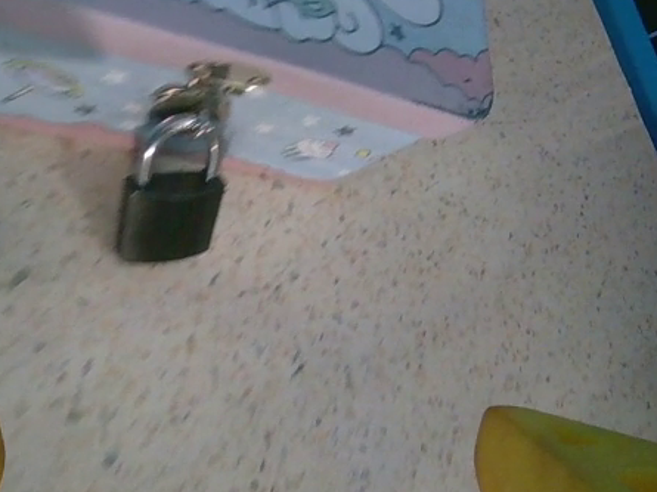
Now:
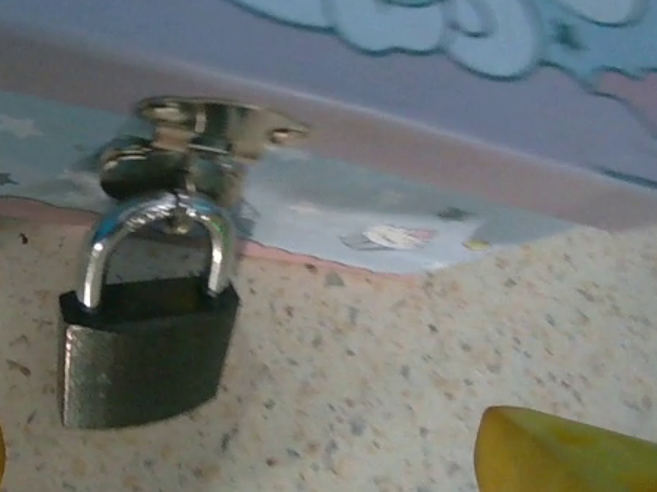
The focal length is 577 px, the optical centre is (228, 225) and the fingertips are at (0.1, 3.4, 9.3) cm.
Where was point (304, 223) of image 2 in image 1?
[261, 141]
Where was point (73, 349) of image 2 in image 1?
[132, 208]
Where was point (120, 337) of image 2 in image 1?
[160, 201]
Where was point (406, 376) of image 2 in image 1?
[325, 246]
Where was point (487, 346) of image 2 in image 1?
[378, 231]
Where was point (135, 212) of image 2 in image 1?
[171, 126]
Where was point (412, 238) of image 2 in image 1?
[324, 149]
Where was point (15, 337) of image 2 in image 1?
[84, 213]
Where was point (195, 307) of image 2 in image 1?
[199, 188]
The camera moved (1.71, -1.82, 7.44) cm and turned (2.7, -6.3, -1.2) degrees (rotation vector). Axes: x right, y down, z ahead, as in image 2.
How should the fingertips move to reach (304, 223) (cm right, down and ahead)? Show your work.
Match in image 1: (261, 141)
Lens distortion: small
Without the rotation = (261, 141) rotated by (-2.7, 6.3, 1.2) degrees = (326, 169)
Shift in y = 169 - 223 = -54 px
Pixels from centre = 169 - 225 = -56 px
Depth = (focal length * move down - pixels from centre * move ahead) / shift = (577 * (-1.82) - (-56) * 7.44) / (-54) = (-1050.14 - (-416.64)) / (-54) = -633.5 / (-54) = 11.7 cm
Right of the camera = (x - centre x) * depth / focal length = (304 - 228) * 11.7 / 577 = 1.5 cm
Down from the camera = (y - centre y) * depth / focal length = (223 - 225) * 11.7 / 577 = 0.0 cm
Offset = (right, down, depth) - fingertips = (1.5, 0.0, 11.7) - (0.1, 3.4, 9.3) = (1.4, -3.4, 2.4) cm
Would the fingertips close on that exact spot? no
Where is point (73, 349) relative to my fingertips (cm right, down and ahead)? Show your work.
Match in image 1: (132, 208)
Lens distortion: small
Without the rotation = (132, 208) rotated by (-2.7, 6.3, 1.2) degrees = (196, 234)
Shift in x = 196 - 73 = 123 px
Pixels from centre = 196 - 228 = -32 px
Depth = (focal length * move right - pixels from centre * move ahead) / shift = (577 * 1.71 - (-32) * 7.44) / 123 = (986.67 - (-238.08)) / 123 = 1224.75 / 123 = 10.0 cm
Right of the camera = (x - centre x) * depth / focal length = (73 - 228) * 10.0 / 577 = -2.7 cm
Down from the camera = (y - centre y) * depth / focal length = (349 - 225) * 10.0 / 577 = 2.1 cm
Offset = (right, down, depth) - fingertips = (-2.7, 2.1, 10.0) - (0.1, 3.4, 9.3) = (-2.8, -1.3, 0.7) cm
Would the fingertips close on that exact spot? maybe
